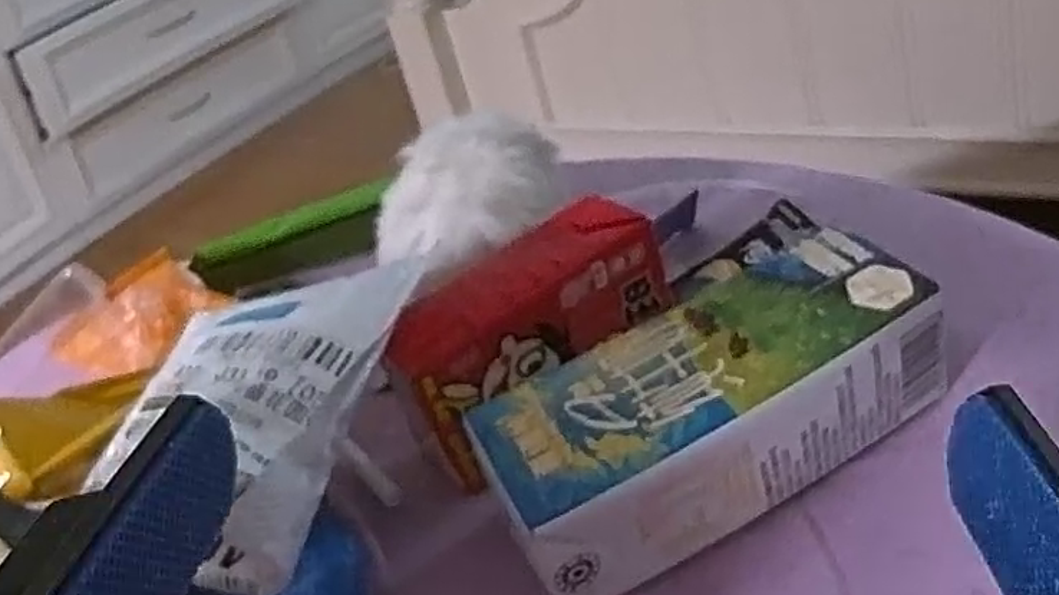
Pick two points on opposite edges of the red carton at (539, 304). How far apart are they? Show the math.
Actual size: about 8.4 cm
Edge pixels: (426, 414), (638, 210)
Apparent size = sqrt((638 - 426)^2 + (414 - 210)^2) = 294 px
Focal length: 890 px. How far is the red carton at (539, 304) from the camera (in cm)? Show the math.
Depth = focal length * actual size / apparent size = 890 * 8.4 / 294 = 25.4 cm
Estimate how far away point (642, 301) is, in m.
0.257
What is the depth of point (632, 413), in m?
0.198
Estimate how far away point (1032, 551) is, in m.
0.084
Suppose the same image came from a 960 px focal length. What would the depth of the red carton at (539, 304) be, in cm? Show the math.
Depth = focal length * actual size / apparent size = 960 * 8.4 / 294 = 27.4 cm
